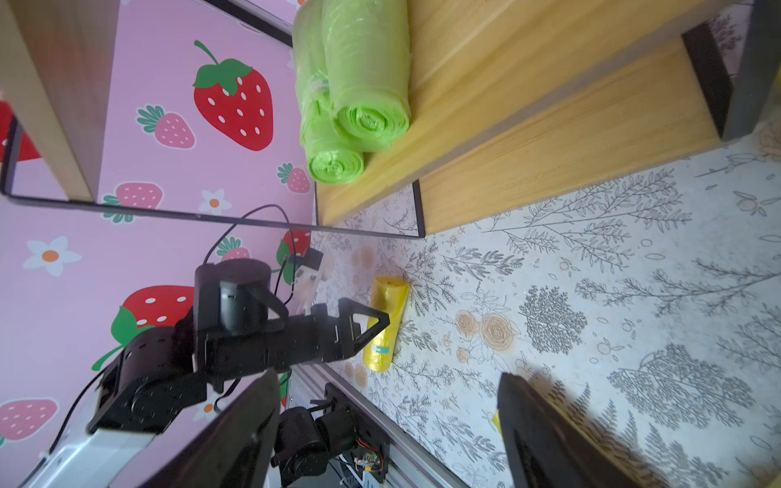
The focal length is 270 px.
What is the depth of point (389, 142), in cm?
20.3
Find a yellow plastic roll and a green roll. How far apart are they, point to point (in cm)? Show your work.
Yellow plastic roll: pixel (391, 288), depth ≈ 40.2 cm
Green roll: pixel (364, 26), depth ≈ 17.2 cm
Offset across the image ≈ 19.4 cm
Depth offset = 40.2 − 17.2 = 23.0 cm
Distance = √(offset across the image² + depth offset²) = √(19.4² + 23.0²) = 30.1 cm
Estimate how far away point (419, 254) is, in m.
0.413
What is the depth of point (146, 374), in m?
0.235
